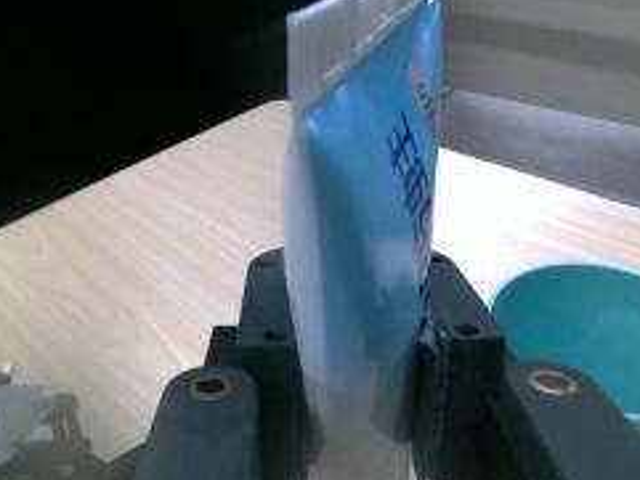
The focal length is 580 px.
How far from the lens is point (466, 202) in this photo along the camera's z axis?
498mm

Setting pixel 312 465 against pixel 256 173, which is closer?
pixel 312 465

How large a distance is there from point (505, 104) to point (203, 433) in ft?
7.387

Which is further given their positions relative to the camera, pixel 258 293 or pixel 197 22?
pixel 197 22

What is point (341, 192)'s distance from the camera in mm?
66

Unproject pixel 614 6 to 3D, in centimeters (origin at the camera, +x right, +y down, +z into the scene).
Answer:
(67.3, -53.4, 136.3)

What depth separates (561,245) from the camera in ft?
1.443

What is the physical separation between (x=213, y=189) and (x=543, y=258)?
0.301 m

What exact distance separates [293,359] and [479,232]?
16.02 inches

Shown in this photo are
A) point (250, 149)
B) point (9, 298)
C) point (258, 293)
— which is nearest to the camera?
point (258, 293)

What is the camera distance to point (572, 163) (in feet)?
5.914

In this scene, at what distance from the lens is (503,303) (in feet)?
0.849

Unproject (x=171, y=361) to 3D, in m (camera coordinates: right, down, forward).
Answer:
(-0.098, 0.081, 0.374)

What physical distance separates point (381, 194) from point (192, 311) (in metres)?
0.362

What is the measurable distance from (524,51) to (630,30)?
26.5 cm

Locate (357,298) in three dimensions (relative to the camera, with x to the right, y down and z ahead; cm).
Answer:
(0.5, 0.7, 7.2)

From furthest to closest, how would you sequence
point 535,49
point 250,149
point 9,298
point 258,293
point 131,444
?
1. point 535,49
2. point 250,149
3. point 9,298
4. point 131,444
5. point 258,293

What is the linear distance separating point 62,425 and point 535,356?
0.225 meters

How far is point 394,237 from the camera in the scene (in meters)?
0.073

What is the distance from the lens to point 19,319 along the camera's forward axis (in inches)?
16.74

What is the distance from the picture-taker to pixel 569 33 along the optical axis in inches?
57.63

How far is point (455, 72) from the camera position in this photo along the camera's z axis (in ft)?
5.720
